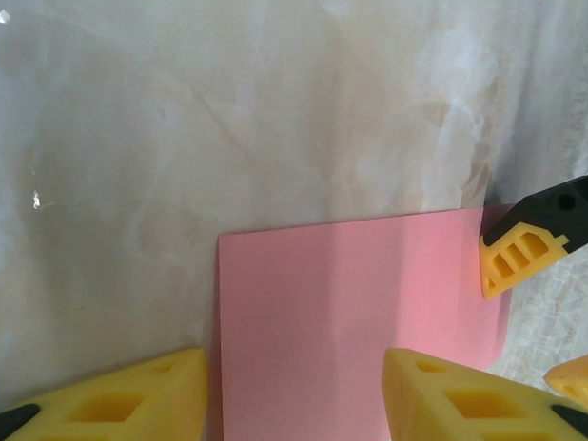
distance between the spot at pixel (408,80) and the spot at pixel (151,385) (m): 0.105
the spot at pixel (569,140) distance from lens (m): 0.218
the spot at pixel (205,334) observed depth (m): 0.090
